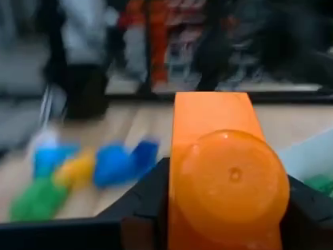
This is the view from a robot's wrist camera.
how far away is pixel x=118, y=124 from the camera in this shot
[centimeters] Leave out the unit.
54.8
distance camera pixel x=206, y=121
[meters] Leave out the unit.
0.092
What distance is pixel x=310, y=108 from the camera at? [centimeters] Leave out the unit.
62.1
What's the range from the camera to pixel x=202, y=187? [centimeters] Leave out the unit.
5.9
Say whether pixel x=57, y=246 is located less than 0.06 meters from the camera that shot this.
yes
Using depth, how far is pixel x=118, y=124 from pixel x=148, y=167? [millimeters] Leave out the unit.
190
